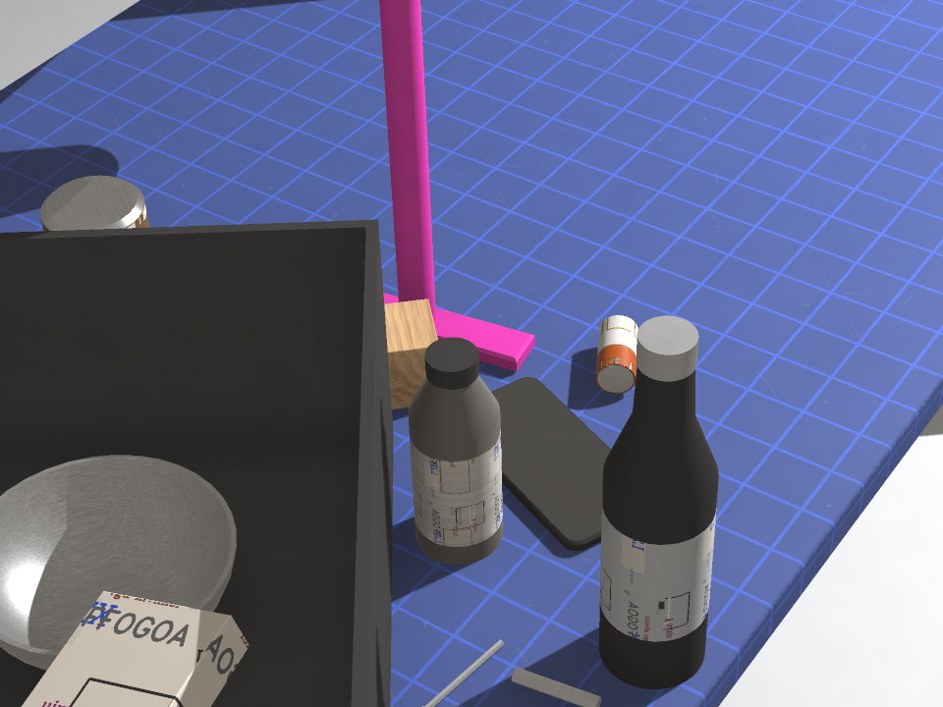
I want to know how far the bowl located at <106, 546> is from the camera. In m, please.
1.15 metres
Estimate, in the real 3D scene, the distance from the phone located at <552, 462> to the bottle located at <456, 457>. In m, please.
0.12 metres
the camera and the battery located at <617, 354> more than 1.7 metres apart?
no
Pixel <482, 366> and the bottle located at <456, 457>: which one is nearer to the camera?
the bottle located at <456, 457>
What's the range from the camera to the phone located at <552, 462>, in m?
1.21 metres
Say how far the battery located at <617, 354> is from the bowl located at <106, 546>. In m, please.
0.35 metres
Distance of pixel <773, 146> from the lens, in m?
1.48 metres
